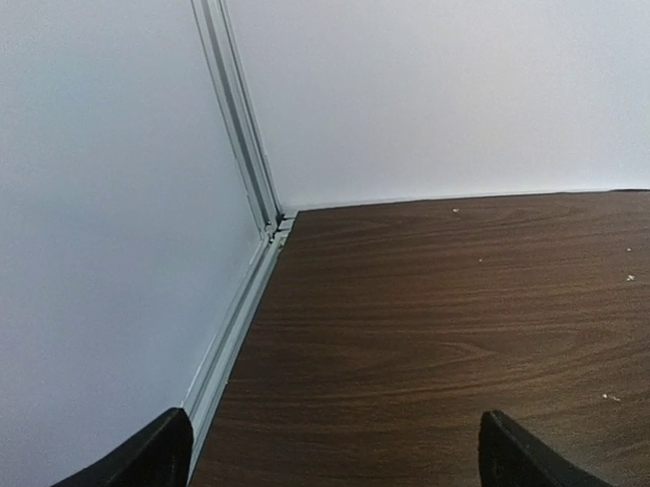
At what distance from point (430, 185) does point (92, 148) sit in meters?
0.386

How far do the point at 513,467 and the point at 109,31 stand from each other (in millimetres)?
344

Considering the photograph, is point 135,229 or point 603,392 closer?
point 603,392

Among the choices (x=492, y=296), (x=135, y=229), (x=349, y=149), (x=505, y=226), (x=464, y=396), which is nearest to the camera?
(x=464, y=396)

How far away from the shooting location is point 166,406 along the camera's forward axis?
253 millimetres

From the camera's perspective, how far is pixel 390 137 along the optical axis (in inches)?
16.68

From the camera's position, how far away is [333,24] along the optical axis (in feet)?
1.179

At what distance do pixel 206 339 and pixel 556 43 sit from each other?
521 millimetres

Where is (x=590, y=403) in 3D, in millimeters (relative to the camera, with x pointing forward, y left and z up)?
(169, -175, -105)

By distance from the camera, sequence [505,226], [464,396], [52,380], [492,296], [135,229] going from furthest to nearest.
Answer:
1. [505,226]
2. [492,296]
3. [135,229]
4. [464,396]
5. [52,380]

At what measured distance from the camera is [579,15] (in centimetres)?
28.6

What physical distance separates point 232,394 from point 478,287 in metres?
0.222

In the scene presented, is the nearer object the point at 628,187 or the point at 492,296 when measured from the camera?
the point at 492,296

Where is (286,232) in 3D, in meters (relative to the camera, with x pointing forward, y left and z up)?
(0.458, 0.050, 0.014)

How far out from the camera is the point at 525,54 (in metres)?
0.332

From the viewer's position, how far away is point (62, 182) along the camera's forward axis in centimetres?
18.0

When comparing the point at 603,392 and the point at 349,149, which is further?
the point at 349,149

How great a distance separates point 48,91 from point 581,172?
0.571 m

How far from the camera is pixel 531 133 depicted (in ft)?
1.246

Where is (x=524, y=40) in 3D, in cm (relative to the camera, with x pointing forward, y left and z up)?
(32.3, -23.4, 24.2)

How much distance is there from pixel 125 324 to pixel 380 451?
0.199 meters

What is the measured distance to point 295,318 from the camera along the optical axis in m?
0.302

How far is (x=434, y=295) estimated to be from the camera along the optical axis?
0.291m
